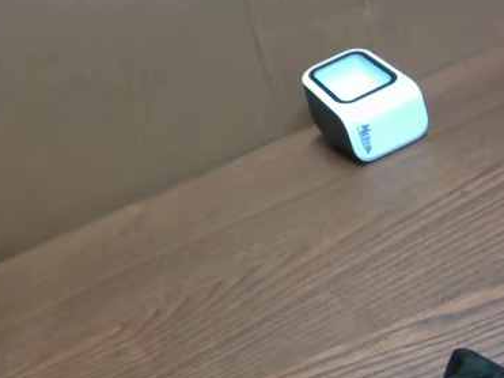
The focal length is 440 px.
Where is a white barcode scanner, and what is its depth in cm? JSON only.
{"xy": [367, 106], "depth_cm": 45.9}
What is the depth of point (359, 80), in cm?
48.7
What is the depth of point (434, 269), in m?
0.320
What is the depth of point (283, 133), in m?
0.632
